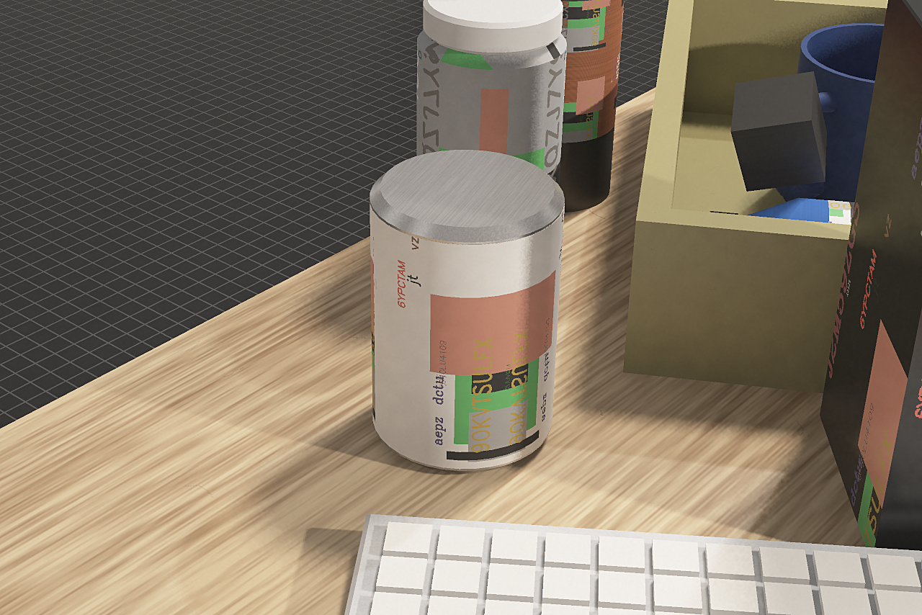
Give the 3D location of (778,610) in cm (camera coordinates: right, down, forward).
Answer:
(10.7, 10.2, 52.3)

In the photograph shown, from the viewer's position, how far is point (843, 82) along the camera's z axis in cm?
75.7

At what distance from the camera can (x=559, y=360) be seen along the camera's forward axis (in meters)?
0.687

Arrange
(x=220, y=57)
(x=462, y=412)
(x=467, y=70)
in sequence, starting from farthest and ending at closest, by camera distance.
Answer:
(x=220, y=57) > (x=467, y=70) > (x=462, y=412)

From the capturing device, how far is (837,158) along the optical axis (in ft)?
2.547

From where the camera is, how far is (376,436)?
63.5 centimetres

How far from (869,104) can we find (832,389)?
187mm

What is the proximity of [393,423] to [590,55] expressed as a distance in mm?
248

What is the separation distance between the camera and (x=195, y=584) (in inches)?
21.85

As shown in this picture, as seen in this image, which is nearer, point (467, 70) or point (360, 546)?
point (360, 546)

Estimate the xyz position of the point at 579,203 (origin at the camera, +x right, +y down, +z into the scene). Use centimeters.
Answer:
(6.2, -5.4, 81.0)

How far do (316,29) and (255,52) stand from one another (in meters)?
0.147

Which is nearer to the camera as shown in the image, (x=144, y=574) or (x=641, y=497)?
(x=144, y=574)

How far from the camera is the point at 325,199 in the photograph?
2.148 m

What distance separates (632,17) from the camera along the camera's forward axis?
279.3 centimetres

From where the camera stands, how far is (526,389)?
0.600m

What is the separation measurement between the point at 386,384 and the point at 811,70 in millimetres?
302
